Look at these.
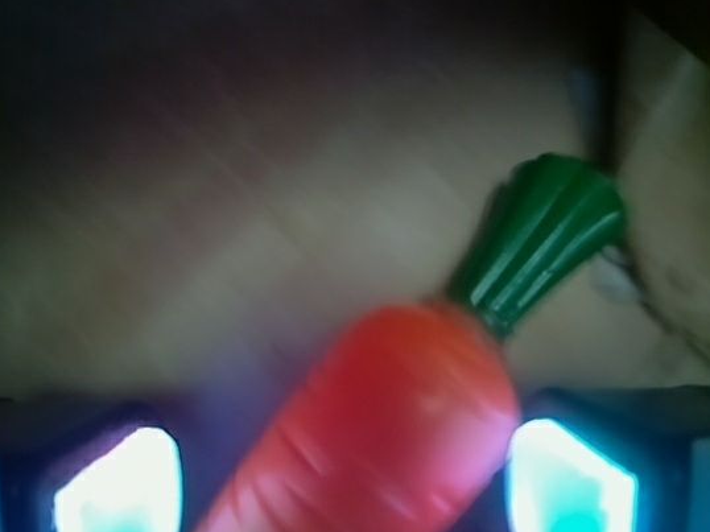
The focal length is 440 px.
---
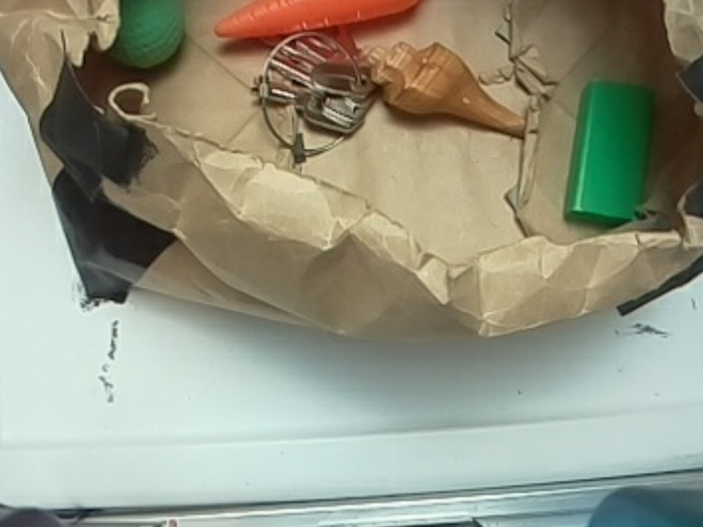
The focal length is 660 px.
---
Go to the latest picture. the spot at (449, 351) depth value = 11.0 inches
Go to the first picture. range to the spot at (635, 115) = 3.5 inches
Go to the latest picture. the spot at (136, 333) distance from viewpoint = 10.9 inches
